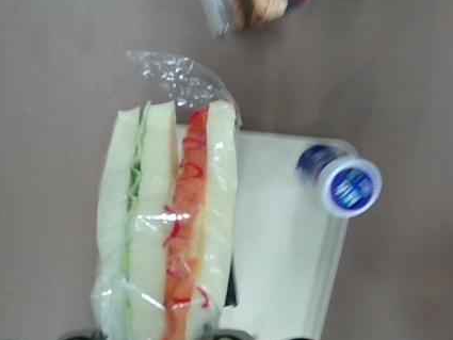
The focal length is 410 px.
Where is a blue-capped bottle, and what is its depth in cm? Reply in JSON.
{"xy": [346, 180], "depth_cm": 37.1}
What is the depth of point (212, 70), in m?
0.418
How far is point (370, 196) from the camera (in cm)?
37.6
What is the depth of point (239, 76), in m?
0.422
